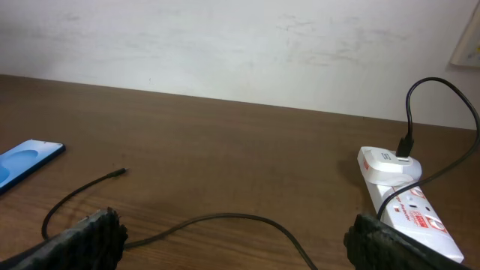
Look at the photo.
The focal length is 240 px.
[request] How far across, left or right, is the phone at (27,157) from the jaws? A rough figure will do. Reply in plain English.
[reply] Probably 33 centimetres left.
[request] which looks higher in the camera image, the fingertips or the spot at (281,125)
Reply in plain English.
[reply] The spot at (281,125) is higher in the camera image.
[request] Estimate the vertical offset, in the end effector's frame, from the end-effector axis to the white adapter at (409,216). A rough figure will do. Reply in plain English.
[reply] You'd move 14 centimetres down.
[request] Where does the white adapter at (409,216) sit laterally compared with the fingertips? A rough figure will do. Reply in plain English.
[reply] 20 centimetres right, roughly.
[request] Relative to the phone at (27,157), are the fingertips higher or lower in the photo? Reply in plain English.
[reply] The fingertips are lower in the photo.
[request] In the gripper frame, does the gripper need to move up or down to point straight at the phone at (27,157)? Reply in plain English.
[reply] It's down.
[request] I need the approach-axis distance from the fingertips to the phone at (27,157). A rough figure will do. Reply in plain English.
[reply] About 26 centimetres, forward only.
